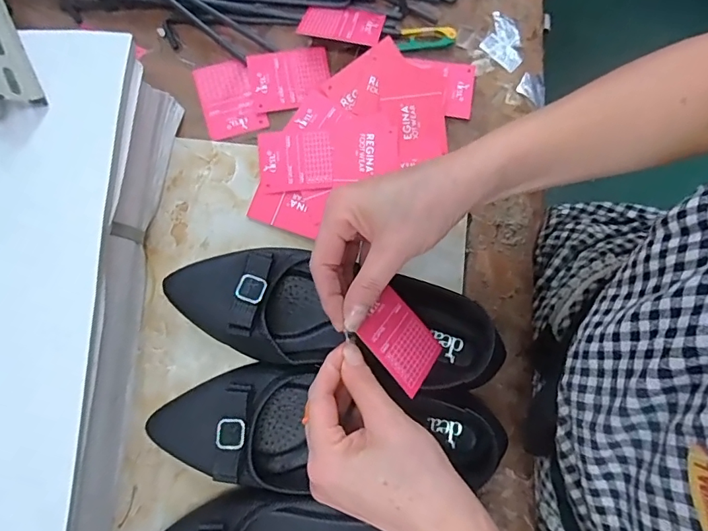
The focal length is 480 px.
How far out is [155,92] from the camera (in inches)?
16.28

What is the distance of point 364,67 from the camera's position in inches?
16.55

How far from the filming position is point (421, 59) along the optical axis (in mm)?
446

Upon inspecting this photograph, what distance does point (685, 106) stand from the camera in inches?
11.98

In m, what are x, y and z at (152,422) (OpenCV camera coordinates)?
(-0.150, 0.117, 0.358)

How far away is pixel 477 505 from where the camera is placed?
268mm

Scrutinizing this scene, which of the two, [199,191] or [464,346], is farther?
[199,191]

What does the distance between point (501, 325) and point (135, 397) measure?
0.304 meters

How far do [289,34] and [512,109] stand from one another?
0.218m

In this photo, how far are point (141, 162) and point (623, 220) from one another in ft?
1.458

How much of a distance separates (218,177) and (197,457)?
0.227 metres

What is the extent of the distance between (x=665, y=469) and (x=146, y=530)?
0.359m

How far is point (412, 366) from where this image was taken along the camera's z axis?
332mm

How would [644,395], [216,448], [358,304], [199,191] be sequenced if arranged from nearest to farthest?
[644,395] < [358,304] < [216,448] < [199,191]

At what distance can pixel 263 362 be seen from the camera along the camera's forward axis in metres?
0.369

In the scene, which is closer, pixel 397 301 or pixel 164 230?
pixel 397 301

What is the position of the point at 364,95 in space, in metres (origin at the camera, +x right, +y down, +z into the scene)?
(0.009, -0.149, 0.423)

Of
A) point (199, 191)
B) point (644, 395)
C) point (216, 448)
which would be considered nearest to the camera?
point (644, 395)

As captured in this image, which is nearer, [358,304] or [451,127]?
[358,304]

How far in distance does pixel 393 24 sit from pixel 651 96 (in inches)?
9.58

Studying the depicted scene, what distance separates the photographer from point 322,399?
292 millimetres

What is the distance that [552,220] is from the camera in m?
0.491

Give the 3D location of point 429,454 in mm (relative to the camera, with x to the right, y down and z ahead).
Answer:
(44, 110, 281)
